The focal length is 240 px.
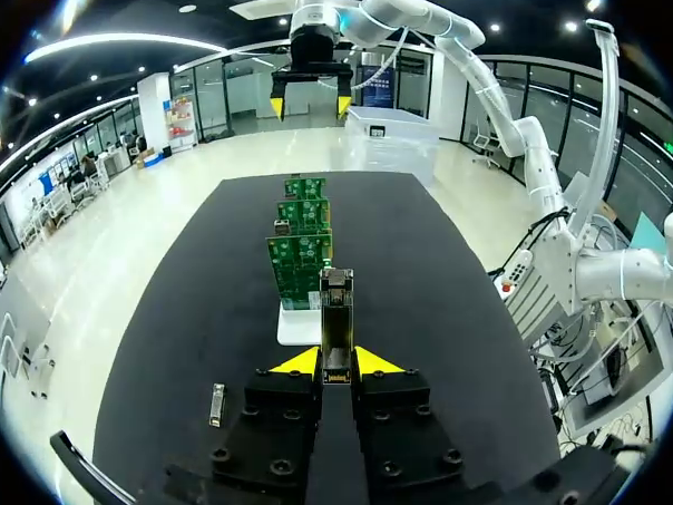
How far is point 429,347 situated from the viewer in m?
0.29

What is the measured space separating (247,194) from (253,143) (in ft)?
13.85

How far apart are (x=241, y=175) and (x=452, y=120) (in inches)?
181.22

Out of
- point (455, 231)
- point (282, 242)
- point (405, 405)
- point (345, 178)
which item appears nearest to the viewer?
point (405, 405)

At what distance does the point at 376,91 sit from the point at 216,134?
3748 mm

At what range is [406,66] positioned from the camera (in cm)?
387.1

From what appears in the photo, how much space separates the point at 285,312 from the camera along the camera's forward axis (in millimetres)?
328

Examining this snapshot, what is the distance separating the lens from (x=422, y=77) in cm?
401.2

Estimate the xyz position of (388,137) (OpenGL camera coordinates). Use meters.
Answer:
(0.508, 1.151, -2.108)

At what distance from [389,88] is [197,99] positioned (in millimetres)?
4389

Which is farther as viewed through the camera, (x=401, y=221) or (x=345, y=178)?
(x=345, y=178)

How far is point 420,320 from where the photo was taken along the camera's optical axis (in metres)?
0.32

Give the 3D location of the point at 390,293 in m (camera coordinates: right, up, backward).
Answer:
(0.086, -0.066, -0.365)

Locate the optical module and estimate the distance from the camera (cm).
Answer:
(337, 324), 12.0 cm

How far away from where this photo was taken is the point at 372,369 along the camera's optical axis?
92mm

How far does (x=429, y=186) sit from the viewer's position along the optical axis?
251.9 cm

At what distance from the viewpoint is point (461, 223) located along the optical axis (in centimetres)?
202.9

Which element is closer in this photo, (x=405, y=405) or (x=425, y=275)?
(x=405, y=405)
